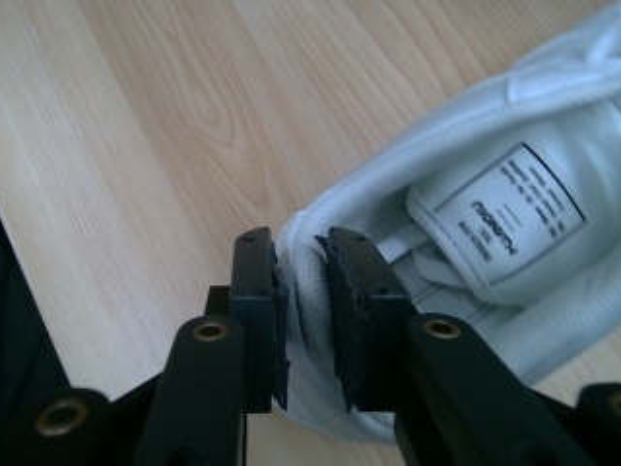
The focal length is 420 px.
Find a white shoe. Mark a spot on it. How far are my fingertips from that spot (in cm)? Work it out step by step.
Where the fingertips would meet: pixel (296, 265), depth ≈ 11.2 cm
White shoe: pixel (511, 204), depth ≈ 12.5 cm
Forward = object depth - fingertip depth = 12.5 - 11.2 = 1.3 cm
Right of the fingertips ≈ 6.5 cm
Down from the fingertips ≈ -1.7 cm
Straight-line distance = √(forward² + right² + down²) = √(1.3² + 6.5² + (-1.7)²) = 6.8 cm
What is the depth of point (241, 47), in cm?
22.4
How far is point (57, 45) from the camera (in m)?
0.226
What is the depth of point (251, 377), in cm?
7.9
